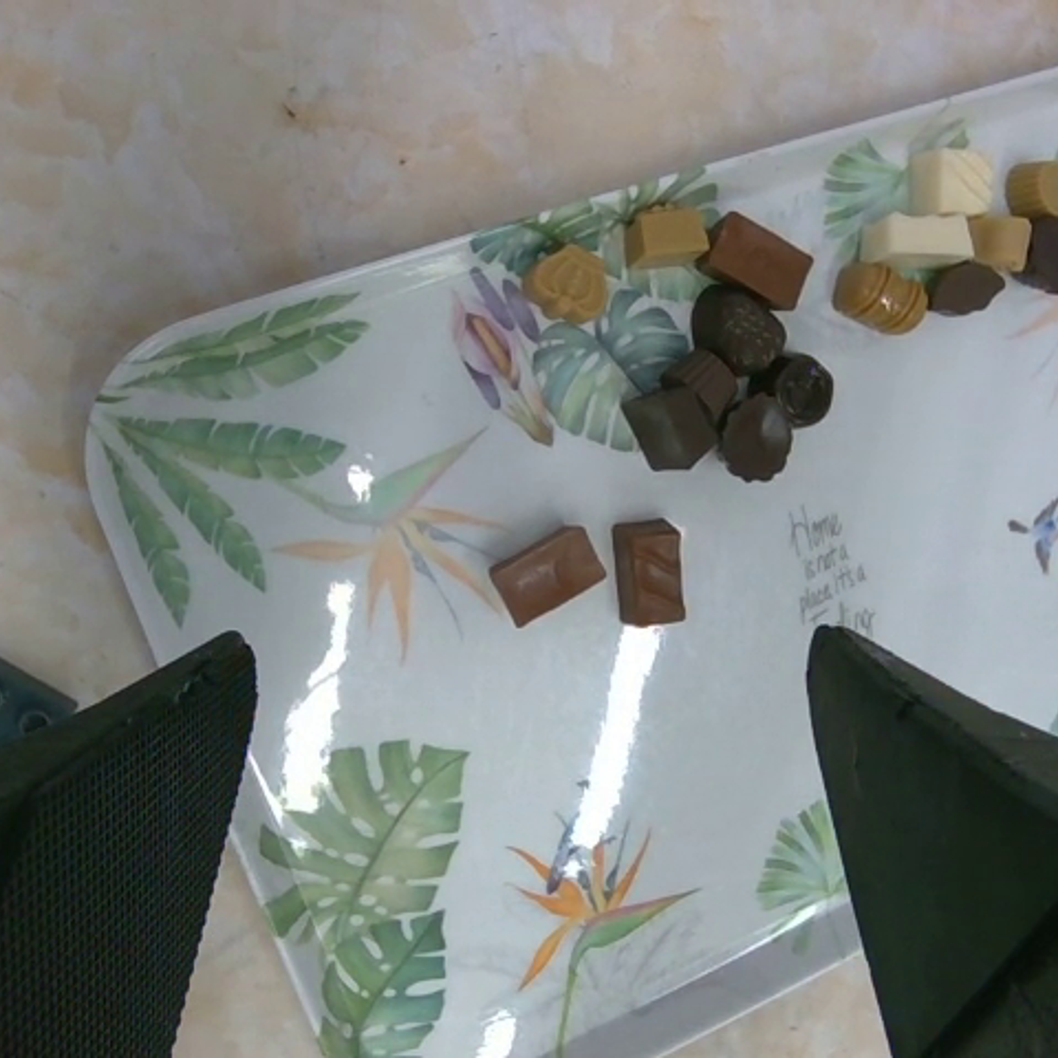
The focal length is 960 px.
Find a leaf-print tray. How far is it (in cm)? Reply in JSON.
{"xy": [538, 827], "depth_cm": 34.7}
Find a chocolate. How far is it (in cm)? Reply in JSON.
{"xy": [552, 571], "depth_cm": 31.8}
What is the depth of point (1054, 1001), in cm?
7.9
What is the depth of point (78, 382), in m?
0.290
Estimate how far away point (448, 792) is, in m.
0.336
